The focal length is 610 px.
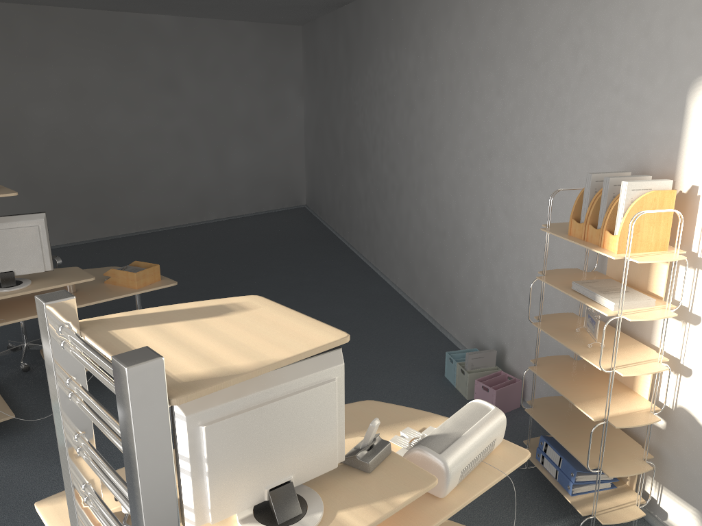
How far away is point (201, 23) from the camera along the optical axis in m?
8.77

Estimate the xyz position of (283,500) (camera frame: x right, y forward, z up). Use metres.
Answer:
(-0.19, 1.69, -0.66)

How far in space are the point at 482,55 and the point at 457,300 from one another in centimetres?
190

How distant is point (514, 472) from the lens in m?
3.36

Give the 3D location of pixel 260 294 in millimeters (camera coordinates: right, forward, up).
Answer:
(-931, 6232, -320)

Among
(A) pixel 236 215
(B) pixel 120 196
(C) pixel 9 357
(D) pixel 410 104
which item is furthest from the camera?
(A) pixel 236 215

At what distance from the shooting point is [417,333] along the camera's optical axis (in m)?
5.23

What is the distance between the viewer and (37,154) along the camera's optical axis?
7.66m

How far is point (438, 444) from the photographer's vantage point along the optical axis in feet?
6.76

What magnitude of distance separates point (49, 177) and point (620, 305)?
738cm

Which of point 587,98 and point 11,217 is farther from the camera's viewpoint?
point 11,217

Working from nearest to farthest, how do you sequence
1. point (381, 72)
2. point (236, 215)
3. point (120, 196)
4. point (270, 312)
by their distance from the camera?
point (270, 312)
point (381, 72)
point (120, 196)
point (236, 215)

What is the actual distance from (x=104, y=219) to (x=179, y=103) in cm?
198

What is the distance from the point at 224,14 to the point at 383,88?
326 cm

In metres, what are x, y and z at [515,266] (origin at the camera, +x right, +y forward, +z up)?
(1.09, 4.05, -0.02)

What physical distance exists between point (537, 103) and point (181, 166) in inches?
256

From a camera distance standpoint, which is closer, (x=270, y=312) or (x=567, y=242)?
(x=270, y=312)

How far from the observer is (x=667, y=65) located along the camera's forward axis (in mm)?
2670

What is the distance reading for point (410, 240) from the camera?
5898 millimetres

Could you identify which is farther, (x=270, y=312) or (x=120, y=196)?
(x=120, y=196)

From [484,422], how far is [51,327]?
1.47 meters

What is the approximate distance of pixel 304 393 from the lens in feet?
5.53

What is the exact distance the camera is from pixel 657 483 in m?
2.93
